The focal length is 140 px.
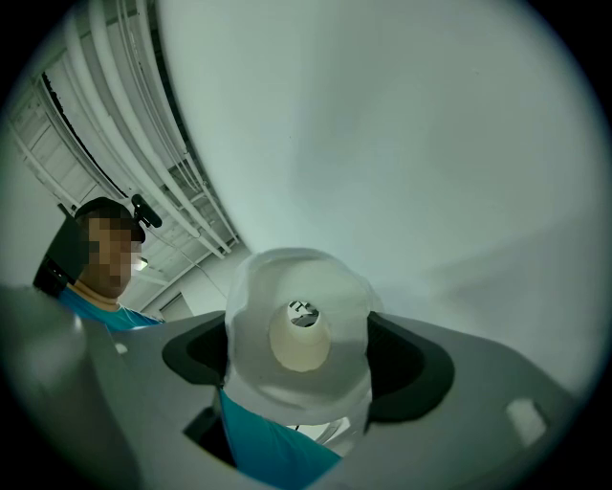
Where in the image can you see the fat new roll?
[306, 388]

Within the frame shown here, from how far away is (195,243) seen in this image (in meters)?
2.116

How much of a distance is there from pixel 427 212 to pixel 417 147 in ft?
0.187

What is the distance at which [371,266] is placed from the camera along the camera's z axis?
0.710 ft

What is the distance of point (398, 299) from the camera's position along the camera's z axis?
0.209 metres

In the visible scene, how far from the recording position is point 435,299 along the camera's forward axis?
5.70 inches

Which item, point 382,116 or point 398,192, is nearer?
point 382,116

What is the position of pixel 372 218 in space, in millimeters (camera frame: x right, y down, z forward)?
(79, -28, 161)

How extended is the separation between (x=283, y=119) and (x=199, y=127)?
68.1 centimetres

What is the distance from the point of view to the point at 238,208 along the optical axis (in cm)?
81.2

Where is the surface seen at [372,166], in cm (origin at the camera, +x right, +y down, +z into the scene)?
(6.4, -7.3, 12.2)

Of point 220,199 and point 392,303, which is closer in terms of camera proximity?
point 392,303

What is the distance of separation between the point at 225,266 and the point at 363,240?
2782 millimetres

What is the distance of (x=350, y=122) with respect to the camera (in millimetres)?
107

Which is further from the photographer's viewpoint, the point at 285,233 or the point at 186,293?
the point at 186,293

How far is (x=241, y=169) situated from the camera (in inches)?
15.34

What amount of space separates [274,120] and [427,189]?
0.210 m

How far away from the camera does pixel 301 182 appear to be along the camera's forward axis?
0.724 ft
